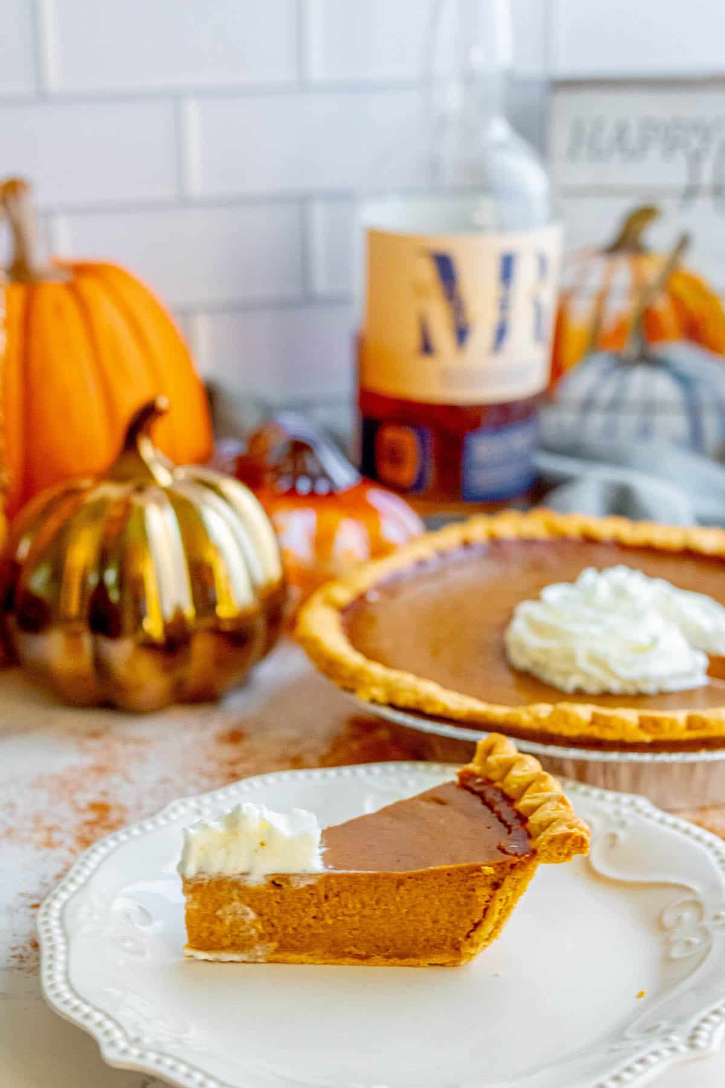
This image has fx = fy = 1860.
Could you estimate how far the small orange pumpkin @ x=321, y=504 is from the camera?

31.5 in

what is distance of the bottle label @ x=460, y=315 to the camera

33.1 in

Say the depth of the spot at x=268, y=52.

35.9 in

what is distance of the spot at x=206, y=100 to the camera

35.9 in

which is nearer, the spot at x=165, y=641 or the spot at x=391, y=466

the spot at x=165, y=641

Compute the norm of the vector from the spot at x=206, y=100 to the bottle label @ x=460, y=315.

7.1 in

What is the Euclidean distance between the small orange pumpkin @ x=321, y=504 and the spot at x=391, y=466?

3.3 in

